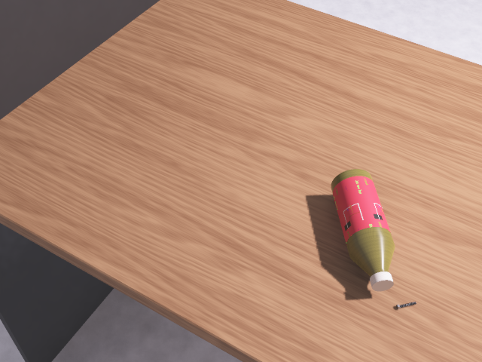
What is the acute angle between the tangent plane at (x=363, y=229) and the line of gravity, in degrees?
~63°
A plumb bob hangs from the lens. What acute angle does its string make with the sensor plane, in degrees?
~48°
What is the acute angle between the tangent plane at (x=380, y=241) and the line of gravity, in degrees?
~62°
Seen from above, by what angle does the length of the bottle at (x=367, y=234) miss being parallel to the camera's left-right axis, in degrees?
~84°
